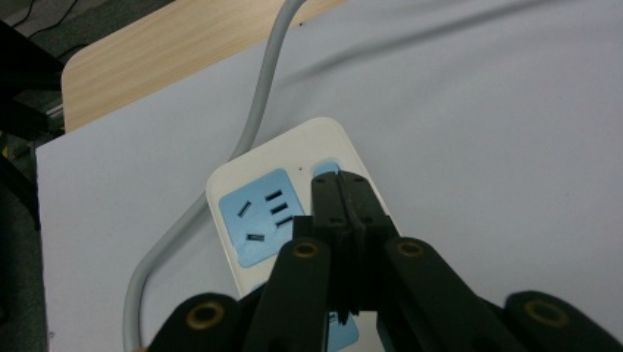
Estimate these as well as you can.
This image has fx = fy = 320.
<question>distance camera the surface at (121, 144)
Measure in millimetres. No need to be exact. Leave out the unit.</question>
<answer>206</answer>
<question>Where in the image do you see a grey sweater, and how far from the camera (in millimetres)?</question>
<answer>not in this picture</answer>
